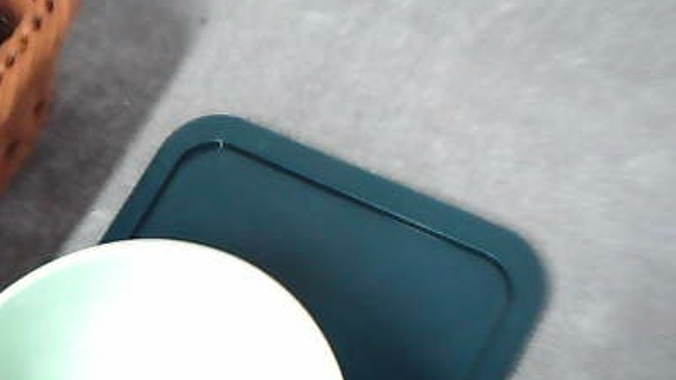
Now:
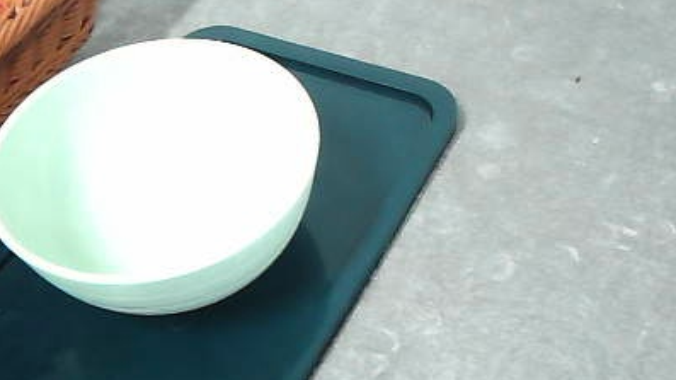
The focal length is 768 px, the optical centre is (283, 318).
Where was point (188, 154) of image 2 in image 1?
[180, 376]
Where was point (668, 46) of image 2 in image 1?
out of view
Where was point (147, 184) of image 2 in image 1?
out of view
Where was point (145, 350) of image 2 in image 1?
out of view
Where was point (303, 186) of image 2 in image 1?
out of view
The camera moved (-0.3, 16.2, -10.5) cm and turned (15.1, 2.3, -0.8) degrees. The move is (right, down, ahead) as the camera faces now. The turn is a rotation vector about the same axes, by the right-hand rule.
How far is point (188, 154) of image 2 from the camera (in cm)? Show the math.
In image 1: (180, 376)
Lens distortion: small
Corrected for the turn = (180, 376) rotated by (-15.1, -2.3, 0.8) degrees = (139, 588)
Shift in y = 588 - 154 = 434 px
Pixels from centre = 588 - 318 = 270 px
Depth = (focal length * move down - pixels from centre * move ahead) / shift = (768 * 16.2 - 270 * (-10.5)) / 434 = (12441.6 - (-2835)) / 434 = 15276.6 / 434 = 35.2 cm
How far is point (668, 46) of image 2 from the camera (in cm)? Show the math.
In image 1: out of view, so can't triangulate
Depth: about 39.5 cm
